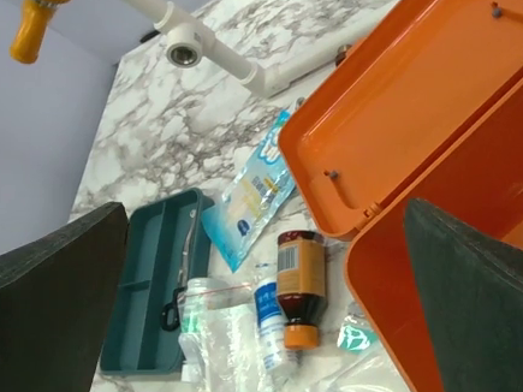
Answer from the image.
Which is the shorter reach from the fingertips, the blue packet or the orange cap?

Pretty sure it's the orange cap.

